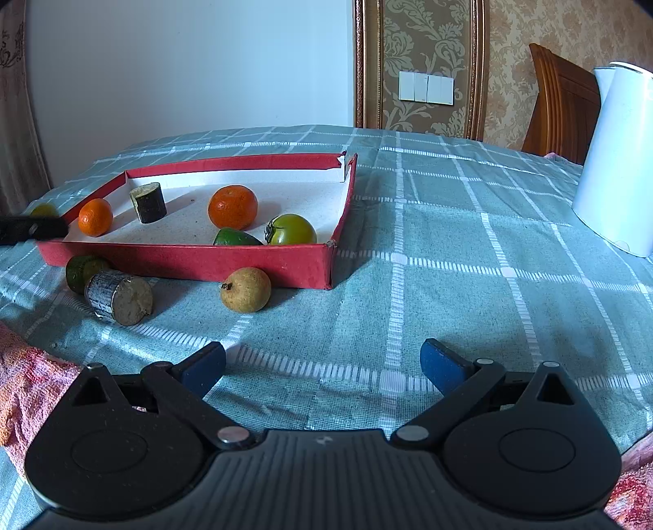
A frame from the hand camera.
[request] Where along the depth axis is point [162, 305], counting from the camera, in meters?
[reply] 0.187
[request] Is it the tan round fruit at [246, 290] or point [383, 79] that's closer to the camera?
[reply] tan round fruit at [246, 290]
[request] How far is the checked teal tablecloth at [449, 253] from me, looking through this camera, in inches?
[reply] 9.0
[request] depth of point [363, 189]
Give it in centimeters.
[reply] 33.0
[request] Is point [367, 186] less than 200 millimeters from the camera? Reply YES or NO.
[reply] NO.
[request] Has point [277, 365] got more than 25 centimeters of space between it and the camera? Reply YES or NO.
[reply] NO.
